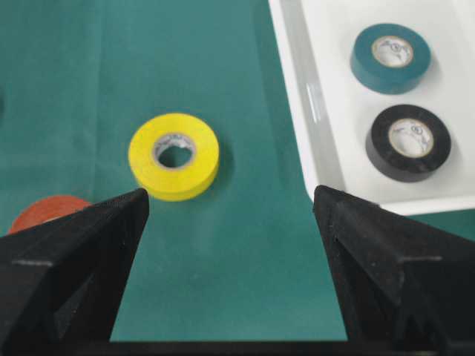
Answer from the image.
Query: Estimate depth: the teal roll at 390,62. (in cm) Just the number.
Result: 43.7
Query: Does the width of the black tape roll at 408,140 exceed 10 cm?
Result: No
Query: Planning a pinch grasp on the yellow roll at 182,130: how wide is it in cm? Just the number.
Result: 7.2
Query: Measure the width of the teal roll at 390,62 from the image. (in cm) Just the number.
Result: 6.6
